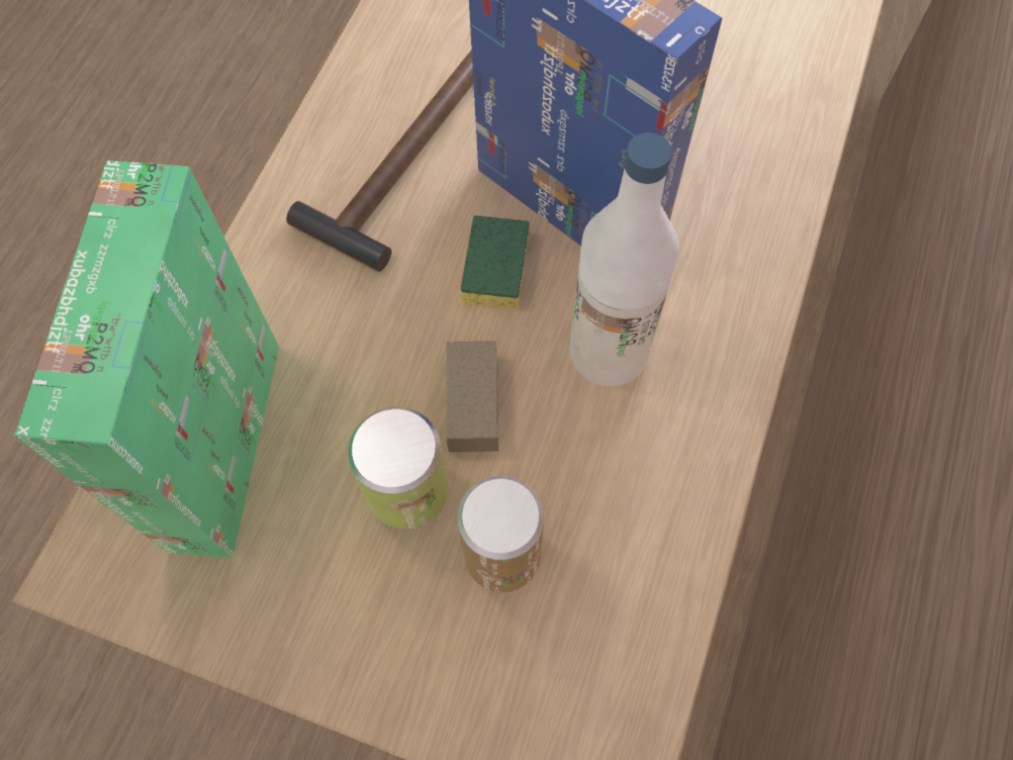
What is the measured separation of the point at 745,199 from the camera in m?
0.982

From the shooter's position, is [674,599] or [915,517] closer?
[674,599]

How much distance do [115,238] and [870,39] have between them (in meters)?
0.856

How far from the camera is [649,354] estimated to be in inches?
35.72

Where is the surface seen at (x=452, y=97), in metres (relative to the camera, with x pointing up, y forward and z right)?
(0.303, 1.013, -0.058)

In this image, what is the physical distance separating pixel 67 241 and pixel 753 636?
155.5 cm

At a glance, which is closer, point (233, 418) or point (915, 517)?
point (233, 418)

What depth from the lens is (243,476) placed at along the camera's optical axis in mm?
838

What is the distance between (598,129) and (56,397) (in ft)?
1.529

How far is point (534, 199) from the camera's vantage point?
37.67 inches

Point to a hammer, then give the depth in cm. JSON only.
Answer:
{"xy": [382, 180], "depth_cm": 96.6}

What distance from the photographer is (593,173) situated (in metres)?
0.846

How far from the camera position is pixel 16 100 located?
2.130 metres

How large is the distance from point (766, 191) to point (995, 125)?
324 mm

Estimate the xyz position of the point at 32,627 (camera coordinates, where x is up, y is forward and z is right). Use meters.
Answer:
(-0.430, 1.639, -0.822)

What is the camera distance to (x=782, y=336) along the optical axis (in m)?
0.914

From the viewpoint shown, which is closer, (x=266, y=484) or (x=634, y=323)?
(x=634, y=323)

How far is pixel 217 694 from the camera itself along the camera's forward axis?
5.218 ft
